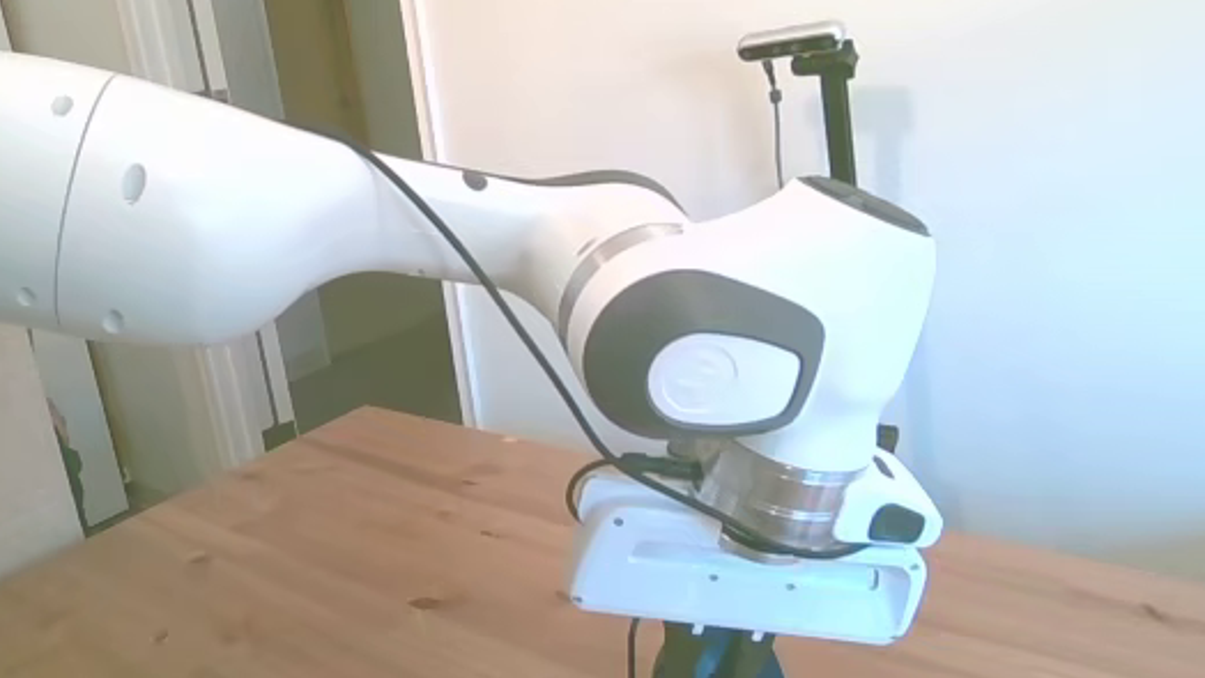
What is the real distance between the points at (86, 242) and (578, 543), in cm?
30.0
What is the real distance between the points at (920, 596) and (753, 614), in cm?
9.1
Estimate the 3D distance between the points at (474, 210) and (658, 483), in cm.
17.8
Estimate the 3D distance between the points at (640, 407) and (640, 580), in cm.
14.3
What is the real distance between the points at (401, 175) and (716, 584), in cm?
28.0
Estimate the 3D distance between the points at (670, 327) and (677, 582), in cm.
18.3
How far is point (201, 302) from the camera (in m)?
0.348
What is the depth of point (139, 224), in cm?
32.8
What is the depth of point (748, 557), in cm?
49.2
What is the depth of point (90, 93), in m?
0.339
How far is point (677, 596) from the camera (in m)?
0.499
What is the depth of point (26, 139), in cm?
32.1
